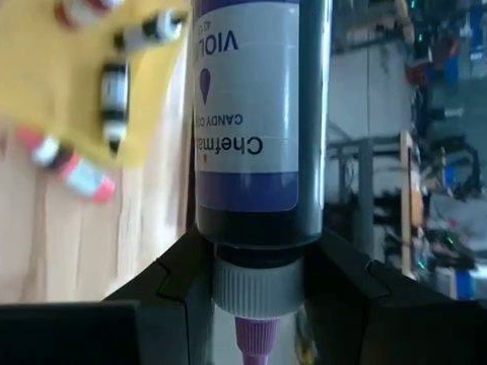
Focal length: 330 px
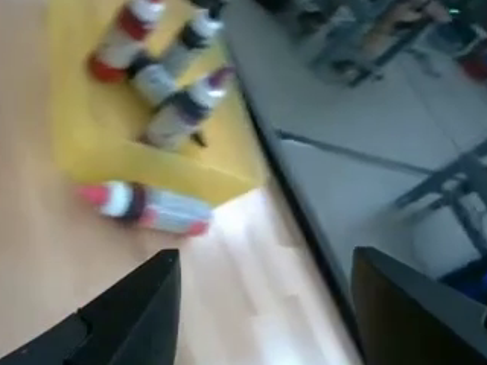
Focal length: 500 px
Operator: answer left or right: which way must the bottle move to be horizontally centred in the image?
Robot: right
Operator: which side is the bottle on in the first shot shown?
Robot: left
